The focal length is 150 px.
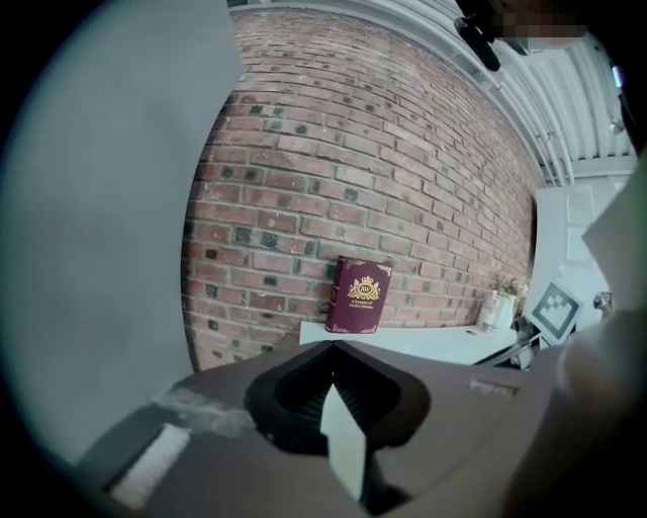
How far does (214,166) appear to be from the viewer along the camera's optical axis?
34.3 cm

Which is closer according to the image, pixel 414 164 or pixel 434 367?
pixel 434 367

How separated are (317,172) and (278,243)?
22.9 cm

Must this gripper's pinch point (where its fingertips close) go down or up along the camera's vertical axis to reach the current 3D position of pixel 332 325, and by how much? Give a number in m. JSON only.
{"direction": "down", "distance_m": 0.123}

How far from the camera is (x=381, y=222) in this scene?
0.444 m

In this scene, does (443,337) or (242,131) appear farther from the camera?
(443,337)

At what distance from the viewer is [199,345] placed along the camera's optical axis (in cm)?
39.5

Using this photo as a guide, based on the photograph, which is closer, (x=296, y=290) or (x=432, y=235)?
(x=296, y=290)

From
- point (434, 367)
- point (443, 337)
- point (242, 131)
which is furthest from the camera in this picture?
point (443, 337)

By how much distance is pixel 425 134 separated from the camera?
1.392 feet

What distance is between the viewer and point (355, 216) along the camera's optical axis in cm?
42.9

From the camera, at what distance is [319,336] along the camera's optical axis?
1.265 feet

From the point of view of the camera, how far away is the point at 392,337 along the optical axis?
0.435 metres

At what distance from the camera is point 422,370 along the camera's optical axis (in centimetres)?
5.5

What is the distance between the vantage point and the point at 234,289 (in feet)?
1.308

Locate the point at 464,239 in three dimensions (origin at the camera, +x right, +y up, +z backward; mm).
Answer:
(581, 95, -512)

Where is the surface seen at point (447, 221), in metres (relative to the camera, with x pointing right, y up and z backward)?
(0.460, 0.156, -0.485)

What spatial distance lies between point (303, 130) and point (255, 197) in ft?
0.828

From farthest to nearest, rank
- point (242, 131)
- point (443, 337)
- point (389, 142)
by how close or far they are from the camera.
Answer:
point (443, 337)
point (389, 142)
point (242, 131)

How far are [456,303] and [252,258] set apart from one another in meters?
0.823

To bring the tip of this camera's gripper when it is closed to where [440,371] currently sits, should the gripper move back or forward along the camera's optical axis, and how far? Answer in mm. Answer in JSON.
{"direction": "back", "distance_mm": 61}

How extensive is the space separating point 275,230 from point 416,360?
408 mm

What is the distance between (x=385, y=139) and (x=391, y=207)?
0.242m

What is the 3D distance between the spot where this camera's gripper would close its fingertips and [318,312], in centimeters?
35.4

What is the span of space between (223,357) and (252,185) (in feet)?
1.850

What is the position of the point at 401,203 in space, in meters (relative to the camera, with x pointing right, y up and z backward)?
(0.241, 0.187, -0.446)

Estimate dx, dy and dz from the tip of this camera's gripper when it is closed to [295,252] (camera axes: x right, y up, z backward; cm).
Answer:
(-9.5, 7.9, -30.5)
